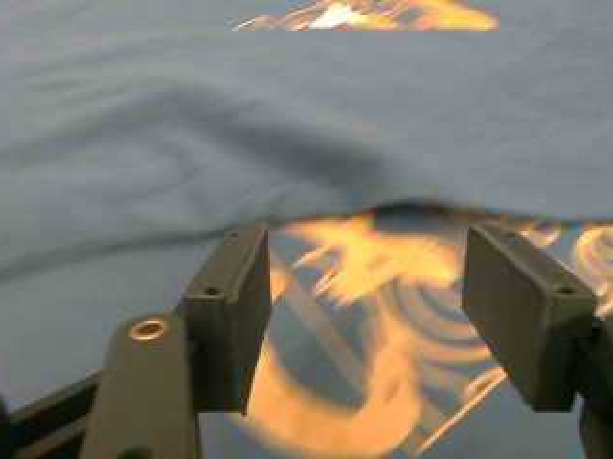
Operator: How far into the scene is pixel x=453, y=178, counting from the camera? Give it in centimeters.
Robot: 16.9 cm
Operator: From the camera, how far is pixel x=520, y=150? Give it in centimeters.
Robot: 17.8 cm
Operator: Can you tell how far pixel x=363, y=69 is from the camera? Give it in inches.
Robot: 8.4 in
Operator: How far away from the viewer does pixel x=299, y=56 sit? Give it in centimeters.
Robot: 22.5 cm
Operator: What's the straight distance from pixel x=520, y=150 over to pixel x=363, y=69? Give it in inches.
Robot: 3.5 in
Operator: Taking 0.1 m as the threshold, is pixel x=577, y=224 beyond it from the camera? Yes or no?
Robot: yes
